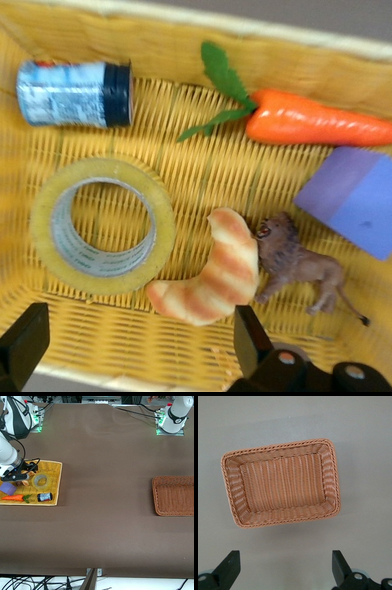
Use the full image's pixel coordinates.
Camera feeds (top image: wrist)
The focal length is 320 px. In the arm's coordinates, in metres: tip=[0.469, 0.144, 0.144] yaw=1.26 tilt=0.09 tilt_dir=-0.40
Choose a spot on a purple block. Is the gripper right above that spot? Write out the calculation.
Purple block: pixel (363, 200)
Where the gripper would land: (151, 250)
Gap right in the picture ≈ 0.153 m
Gap up in the picture ≈ 0.042 m
Picture right, in the arm's axes = (cos(yaw), sin(yaw)) = (cos(1.26), sin(1.26)) = (0.306, 0.952)
Picture up, in the arm's axes = (-sin(yaw), cos(yaw)) = (-0.952, 0.306)
Move = gap right * picture right + gap up * picture up = 0.153 * (0.306, 0.952) + 0.042 * (-0.952, 0.306) = (0.007, 0.159) m
Target = tip + move = (0.469, 0.144) + (0.007, 0.159) = (0.476, 0.303) m
Distance to move = sqrt(0.007^2 + 0.159^2) = 0.159 m
Lined up (within 0.02 m)? 0.159 >= 0.02, so no
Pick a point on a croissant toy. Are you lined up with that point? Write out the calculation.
Croissant toy: pixel (217, 273)
Where the gripper would land: (151, 250)
Gap right in the picture ≈ 0.056 m
Gap up in the picture ≈ -0.029 m
Picture right, in the arm's axes = (cos(yaw), sin(yaw)) = (cos(1.26), sin(1.26)) = (0.306, 0.952)
Picture up, in the arm's axes = (-sin(yaw), cos(yaw)) = (-0.952, 0.306)
Move = gap right * picture right + gap up * picture up = 0.056 * (0.306, 0.952) + (-0.029) * (-0.952, 0.306) = (0.045, 0.044) m
Target = tip + move = (0.469, 0.144) + (0.045, 0.044) = (0.514, 0.188) m
Distance to move = sqrt(0.045^2 + 0.044^2) = 0.063 m
Lined up (within 0.02 m)? 0.063 >= 0.02, so no
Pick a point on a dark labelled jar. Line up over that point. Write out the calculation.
Dark labelled jar: pixel (72, 93)
Where the gripper would land: (151, 250)
Gap right in the picture ≈ -0.053 m
Gap up in the picture ≈ 0.119 m
Picture right, in the arm's axes = (cos(yaw), sin(yaw)) = (cos(1.26), sin(1.26)) = (0.306, 0.952)
Picture up, in the arm's axes = (-sin(yaw), cos(yaw)) = (-0.952, 0.306)
Move = gap right * picture right + gap up * picture up = -0.053 * (0.306, 0.952) + 0.119 * (-0.952, 0.306) = (-0.130, -0.014) m
Target = tip + move = (0.469, 0.144) + (-0.130, -0.014) = (0.339, 0.130) m
Distance to move = sqrt((-0.130)^2 + (-0.014)^2) = 0.131 m
Already lined up (within 0.02 m)? 0.131 >= 0.02, so no
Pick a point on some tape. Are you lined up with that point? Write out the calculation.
Tape: pixel (103, 225)
Where the gripper would land: (151, 250)
Gap right in the picture ≈ -0.047 m
Gap up in the picture ≈ 0.005 m
Picture right, in the arm's axes = (cos(yaw), sin(yaw)) = (cos(1.26), sin(1.26)) = (0.306, 0.952)
Picture up, in the arm's axes = (-sin(yaw), cos(yaw)) = (-0.952, 0.306)
Move = gap right * picture right + gap up * picture up = -0.047 * (0.306, 0.952) + 0.005 * (-0.952, 0.306) = (-0.019, -0.043) m
Target = tip + move = (0.469, 0.144) + (-0.019, -0.043) = (0.450, 0.101) m
Distance to move = sqrt((-0.019)^2 + (-0.043)^2) = 0.047 m
Lined up (within 0.02 m)? 0.047 >= 0.02, so no
